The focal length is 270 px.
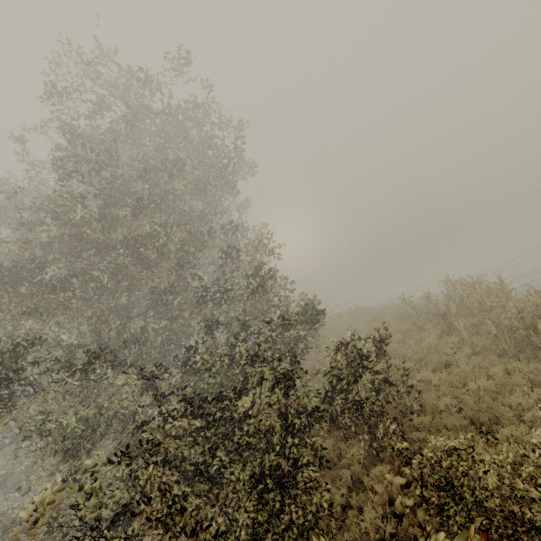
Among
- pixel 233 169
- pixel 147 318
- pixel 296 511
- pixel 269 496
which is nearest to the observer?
pixel 296 511

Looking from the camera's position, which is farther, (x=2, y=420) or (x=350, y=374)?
(x=350, y=374)

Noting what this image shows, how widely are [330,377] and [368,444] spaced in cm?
194

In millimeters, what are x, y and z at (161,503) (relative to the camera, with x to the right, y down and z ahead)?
(-996, 2136, 2480)

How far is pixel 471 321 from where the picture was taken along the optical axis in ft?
41.4

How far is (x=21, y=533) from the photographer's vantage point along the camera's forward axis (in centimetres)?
891

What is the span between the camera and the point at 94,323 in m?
8.12

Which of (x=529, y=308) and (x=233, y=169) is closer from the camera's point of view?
(x=529, y=308)

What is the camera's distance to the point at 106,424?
7.45 m

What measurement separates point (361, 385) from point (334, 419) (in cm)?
238

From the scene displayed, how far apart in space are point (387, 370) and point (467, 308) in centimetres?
853

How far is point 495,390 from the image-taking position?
788 centimetres

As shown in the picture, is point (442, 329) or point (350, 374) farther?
point (442, 329)

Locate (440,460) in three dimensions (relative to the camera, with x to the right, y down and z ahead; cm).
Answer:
(230, 256, 365)

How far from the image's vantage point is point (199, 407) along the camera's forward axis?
5.11 metres

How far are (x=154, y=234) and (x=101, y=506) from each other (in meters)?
6.15

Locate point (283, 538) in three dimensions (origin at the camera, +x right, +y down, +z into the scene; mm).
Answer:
(232, 4744, 4797)

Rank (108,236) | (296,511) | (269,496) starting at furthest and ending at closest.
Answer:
(108,236) → (269,496) → (296,511)

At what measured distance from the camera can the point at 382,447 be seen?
25.2 feet

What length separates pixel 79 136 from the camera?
25.0 feet
